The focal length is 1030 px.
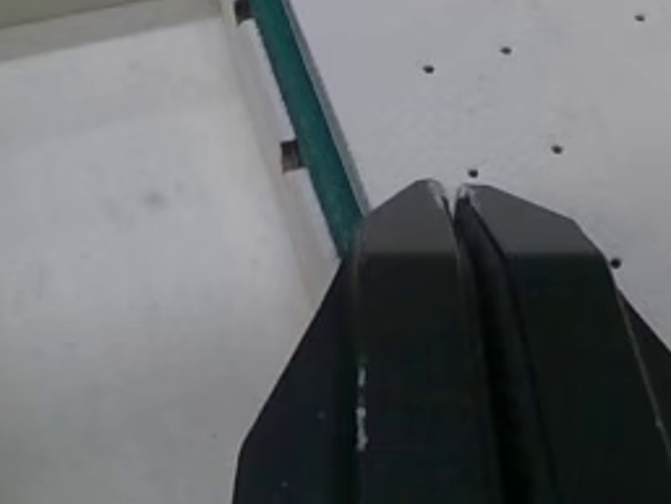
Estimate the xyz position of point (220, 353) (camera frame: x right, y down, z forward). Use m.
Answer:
(-0.012, 0.011, 0.114)

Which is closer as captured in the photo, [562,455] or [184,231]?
[562,455]

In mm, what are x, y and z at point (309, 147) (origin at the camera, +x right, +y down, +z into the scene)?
(-3, -11, 109)

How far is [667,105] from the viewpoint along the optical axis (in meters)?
0.114

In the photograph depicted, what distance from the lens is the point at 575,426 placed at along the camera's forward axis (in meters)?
0.062

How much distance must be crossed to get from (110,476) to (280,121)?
0.135ft

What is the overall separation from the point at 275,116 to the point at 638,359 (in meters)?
0.057

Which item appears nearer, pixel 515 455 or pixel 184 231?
pixel 515 455

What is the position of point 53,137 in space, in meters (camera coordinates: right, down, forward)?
(-0.034, -0.014, 0.125)

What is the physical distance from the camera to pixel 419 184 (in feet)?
0.333

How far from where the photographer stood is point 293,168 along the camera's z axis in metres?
0.114

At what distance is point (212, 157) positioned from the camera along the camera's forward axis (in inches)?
4.93

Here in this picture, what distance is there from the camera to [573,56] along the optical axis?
0.117 metres

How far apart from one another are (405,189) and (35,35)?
61 mm

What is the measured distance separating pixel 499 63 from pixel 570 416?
6.2 centimetres

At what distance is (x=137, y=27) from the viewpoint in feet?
0.436

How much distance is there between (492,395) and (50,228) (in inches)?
2.88

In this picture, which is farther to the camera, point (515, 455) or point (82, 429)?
point (82, 429)

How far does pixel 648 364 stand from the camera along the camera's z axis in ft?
0.238

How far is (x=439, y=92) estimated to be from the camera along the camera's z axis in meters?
0.114

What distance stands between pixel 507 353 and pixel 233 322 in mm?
57
